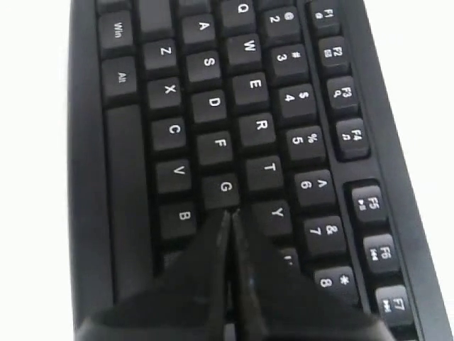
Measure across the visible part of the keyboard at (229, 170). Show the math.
Real size ≈ 14.3 cm
Edges: (69, 170), (406, 170)
Size in pixels = 406 - 69 = 337 px
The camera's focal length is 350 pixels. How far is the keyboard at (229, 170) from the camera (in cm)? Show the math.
Depth = focal length · real size / size in pixels = 350 · 14.3 / 337 = 14.9 cm
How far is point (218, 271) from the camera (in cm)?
7.6
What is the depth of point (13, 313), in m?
0.156
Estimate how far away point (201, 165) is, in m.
0.146
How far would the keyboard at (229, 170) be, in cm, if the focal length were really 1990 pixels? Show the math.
Depth = focal length · real size / size in pixels = 1990 · 14.3 / 337 = 84.4 cm
